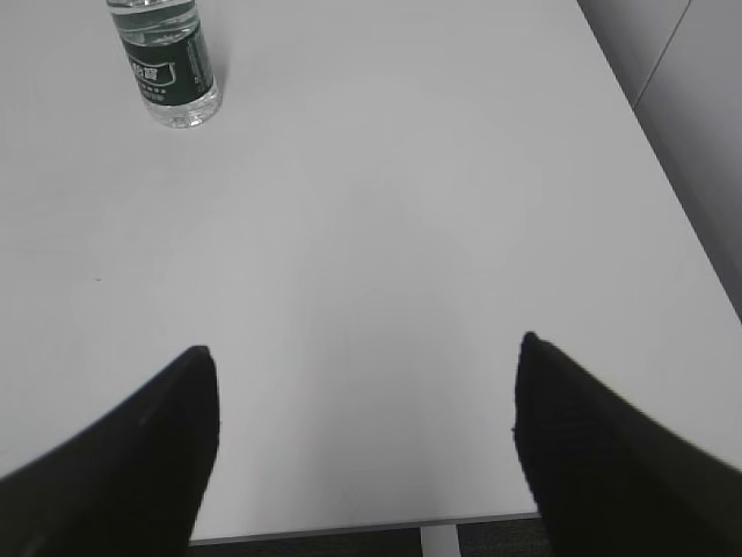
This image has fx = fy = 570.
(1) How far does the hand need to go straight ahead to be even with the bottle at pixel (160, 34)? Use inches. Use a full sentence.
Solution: Projected onto the approach axis, the distance from the fingertips to the bottle at pixel (160, 34) comes to 13.1 in.
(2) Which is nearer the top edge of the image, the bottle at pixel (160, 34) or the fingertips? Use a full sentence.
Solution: The bottle at pixel (160, 34) is nearer the top of the image than the fingertips.
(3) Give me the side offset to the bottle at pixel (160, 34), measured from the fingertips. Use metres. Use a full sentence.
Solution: Laterally, the bottle at pixel (160, 34) lies away from the gripper tips by 0.138 m left.
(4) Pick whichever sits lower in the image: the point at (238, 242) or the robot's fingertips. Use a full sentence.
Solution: In the image, the robot's fingertips appear lower than the point at (238, 242).
